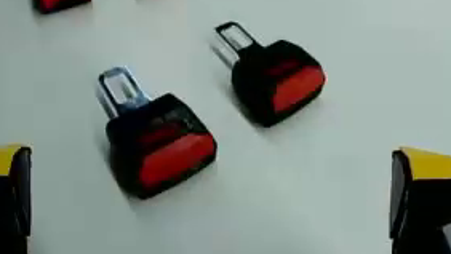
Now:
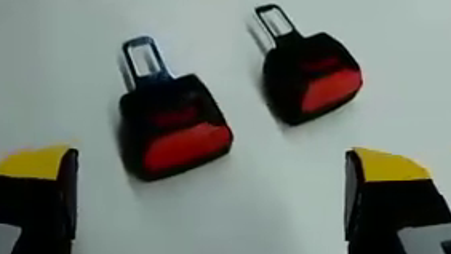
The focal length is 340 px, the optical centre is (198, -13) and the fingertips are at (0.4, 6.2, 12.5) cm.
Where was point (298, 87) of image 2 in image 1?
[267, 91]
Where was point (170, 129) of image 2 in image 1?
[157, 146]
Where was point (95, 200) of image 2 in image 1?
[97, 220]
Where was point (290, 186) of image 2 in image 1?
[277, 182]
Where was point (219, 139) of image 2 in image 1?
[206, 148]
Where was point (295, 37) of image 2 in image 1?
[256, 48]
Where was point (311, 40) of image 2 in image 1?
[271, 49]
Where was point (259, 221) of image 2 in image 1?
[256, 218]
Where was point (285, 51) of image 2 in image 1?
[249, 62]
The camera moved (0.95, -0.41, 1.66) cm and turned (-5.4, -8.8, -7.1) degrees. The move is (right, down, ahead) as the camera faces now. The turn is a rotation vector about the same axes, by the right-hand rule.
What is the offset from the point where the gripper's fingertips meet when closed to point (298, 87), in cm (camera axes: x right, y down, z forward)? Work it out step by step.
In image 1: (267, 91)
Lens distortion: small
Without the rotation = (267, 91) rotated by (5.4, 8.8, 7.1) degrees = (309, 71)
Disparity in y = 71 - 87 = -16 px
Pixels from centre = 71 - (-13) = 84 px
Depth = (focal length × move down - pixels from centre × move ahead) / disparity = (340 × (-0.41) - 84 × 1.66) / (-16) = (-139.4 - 139.44) / (-16) = -278.84 / (-16) = 17.4 cm
Right of the camera ≈ 5.4 cm
Down from the camera ≈ 5.4 cm
From the fingertips = (right, down, depth) - fingertips = (5.4, 5.4, 17.4) - (0.4, 6.2, 12.5) = (5.0, -0.8, 4.9) cm
Between the fingers? no
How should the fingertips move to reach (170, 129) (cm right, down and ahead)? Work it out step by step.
In image 1: (157, 146)
Lens distortion: too large to triangulate
Depth by eye ≈ 15.6 cm
Right of the camera ≈ -1.4 cm
Down from the camera ≈ 7.0 cm
From the fingertips = (right, down, depth) - fingertips = (-1.4, 7.0, 15.6) - (0.4, 6.2, 12.5) = (-1.8, 0.8, 3.1) cm
Between the fingers? no
